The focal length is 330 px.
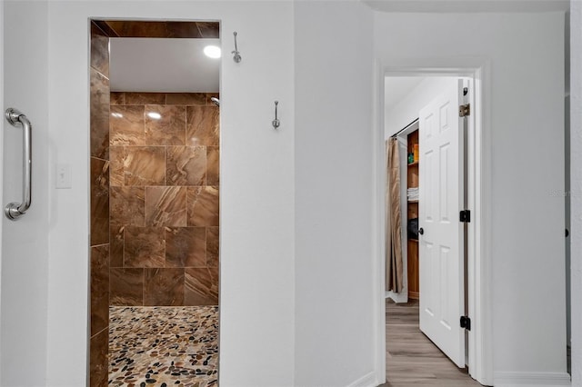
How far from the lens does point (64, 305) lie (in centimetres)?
177

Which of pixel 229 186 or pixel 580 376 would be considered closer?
pixel 580 376

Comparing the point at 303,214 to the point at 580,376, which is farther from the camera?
the point at 303,214

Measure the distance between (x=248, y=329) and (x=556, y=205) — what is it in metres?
2.06

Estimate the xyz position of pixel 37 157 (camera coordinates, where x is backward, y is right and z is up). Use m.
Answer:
(-1.74, -1.36, 0.19)

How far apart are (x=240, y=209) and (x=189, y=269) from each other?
5.80 feet

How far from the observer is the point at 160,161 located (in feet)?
12.0

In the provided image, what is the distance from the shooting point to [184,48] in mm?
2029

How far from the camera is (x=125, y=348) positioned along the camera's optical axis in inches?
97.6

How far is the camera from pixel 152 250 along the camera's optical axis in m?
3.45

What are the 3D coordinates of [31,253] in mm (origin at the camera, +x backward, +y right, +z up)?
(-1663, -1326, -309)

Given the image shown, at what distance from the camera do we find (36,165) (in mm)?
1742

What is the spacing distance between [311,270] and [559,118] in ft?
6.06

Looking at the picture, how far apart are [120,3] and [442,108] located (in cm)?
229

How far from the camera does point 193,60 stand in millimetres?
2186

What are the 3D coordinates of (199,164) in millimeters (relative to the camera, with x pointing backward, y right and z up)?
(-3648, -1024, 321)

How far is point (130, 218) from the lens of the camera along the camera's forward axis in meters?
3.57

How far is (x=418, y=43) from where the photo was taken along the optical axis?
6.81 ft

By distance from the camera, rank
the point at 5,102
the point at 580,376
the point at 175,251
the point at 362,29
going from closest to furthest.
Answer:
1. the point at 580,376
2. the point at 5,102
3. the point at 362,29
4. the point at 175,251

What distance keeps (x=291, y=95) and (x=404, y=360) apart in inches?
80.6

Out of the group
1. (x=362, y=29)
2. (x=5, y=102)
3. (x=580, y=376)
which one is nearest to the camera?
(x=580, y=376)

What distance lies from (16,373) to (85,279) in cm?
50

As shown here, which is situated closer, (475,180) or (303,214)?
(303,214)
